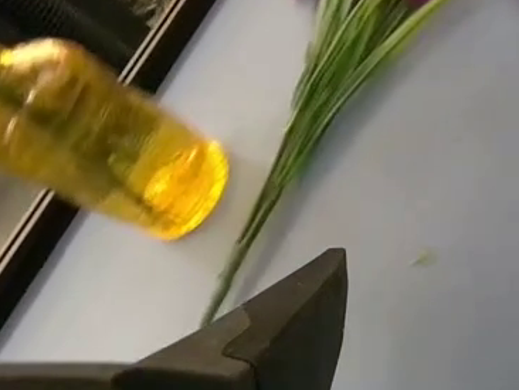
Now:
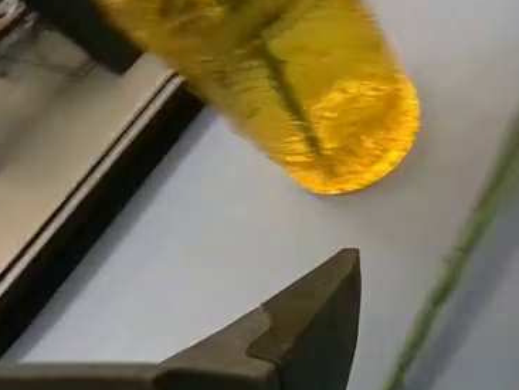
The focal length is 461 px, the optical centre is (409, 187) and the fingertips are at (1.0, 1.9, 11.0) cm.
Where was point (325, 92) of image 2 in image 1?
[152, 175]
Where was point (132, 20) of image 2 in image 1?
out of view
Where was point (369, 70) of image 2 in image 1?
[177, 154]
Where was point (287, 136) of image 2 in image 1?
[129, 209]
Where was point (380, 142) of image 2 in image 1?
[197, 198]
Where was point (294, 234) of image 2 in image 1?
[154, 272]
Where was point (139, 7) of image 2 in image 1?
out of view
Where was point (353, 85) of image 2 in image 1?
[171, 166]
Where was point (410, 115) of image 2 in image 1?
[216, 176]
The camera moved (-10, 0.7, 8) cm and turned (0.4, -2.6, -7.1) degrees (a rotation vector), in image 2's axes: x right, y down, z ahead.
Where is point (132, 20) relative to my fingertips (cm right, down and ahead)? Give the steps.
Same point in image 1: out of view, so can't triangulate
Estimated depth ≈ 12.0 cm
Right of the camera = (x - centre x) * depth / focal length = (132 - 409) * 12.0 / 461 = -7.2 cm
Down from the camera = (y - centre y) * depth / focal length = (20 - 187) * 12.0 / 461 = -4.3 cm
From the fingertips = (right, down, depth) - fingertips = (-7.2, -4.3, 12.0) - (1.0, 1.9, 11.0) = (-8.2, -6.2, 1.0) cm
Would the fingertips close on that exact spot? no
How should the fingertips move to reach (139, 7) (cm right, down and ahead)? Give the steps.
Same point in image 1: out of view, so can't triangulate
Estimated depth ≈ 11.8 cm
Right of the camera = (x - centre x) * depth / focal length = (139 - 409) * 11.8 / 461 = -6.9 cm
Down from the camera = (y - centre y) * depth / focal length = (7 - 187) * 11.8 / 461 = -4.6 cm
From the fingertips = (right, down, depth) - fingertips = (-6.9, -4.6, 11.8) - (1.0, 1.9, 11.0) = (-7.9, -6.5, 0.8) cm
Would the fingertips close on that exact spot? no
